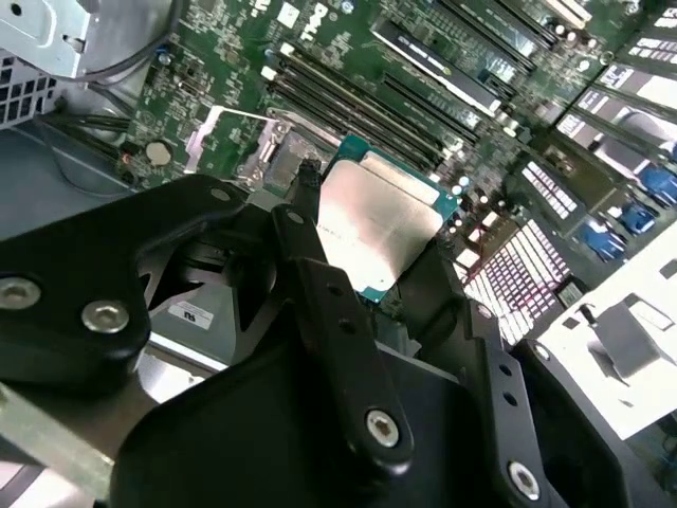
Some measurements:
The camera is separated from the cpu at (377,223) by 0.14 m.
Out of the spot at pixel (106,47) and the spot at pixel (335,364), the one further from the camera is the spot at pixel (106,47).
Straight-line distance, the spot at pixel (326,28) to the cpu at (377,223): 0.22 m.
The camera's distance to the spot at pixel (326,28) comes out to 0.30 m.
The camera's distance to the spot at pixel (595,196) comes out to 0.24 m.
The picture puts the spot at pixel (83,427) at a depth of 0.06 m.
